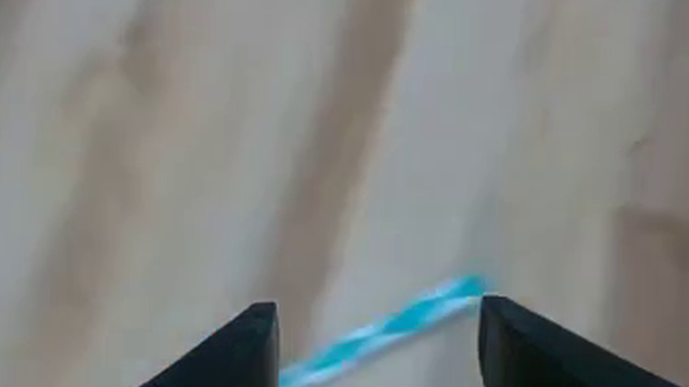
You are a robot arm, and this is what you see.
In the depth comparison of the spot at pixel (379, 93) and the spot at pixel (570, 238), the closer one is the spot at pixel (570, 238).
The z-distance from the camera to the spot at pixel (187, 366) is 77 millimeters.
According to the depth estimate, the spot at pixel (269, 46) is 280 millimeters from the camera.
